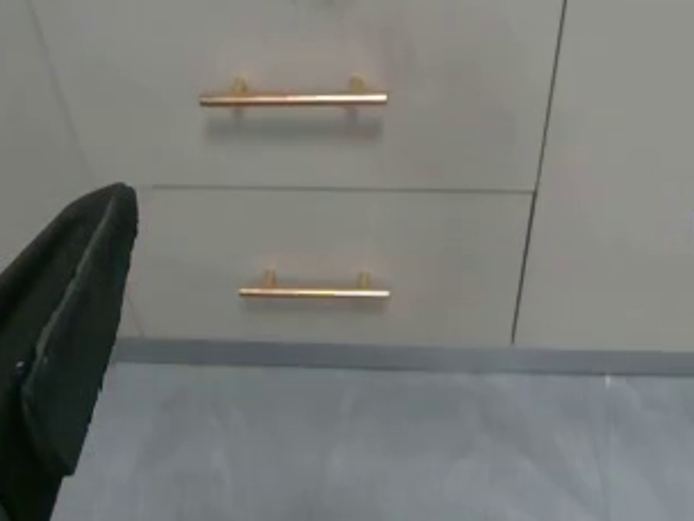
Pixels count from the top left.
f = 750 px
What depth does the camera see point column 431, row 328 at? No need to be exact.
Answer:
I'd say 870 mm.
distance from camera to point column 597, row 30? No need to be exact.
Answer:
586 mm from the camera.
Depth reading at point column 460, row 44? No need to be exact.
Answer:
609 mm from the camera.
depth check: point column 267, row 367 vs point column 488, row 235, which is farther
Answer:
Probably point column 267, row 367.
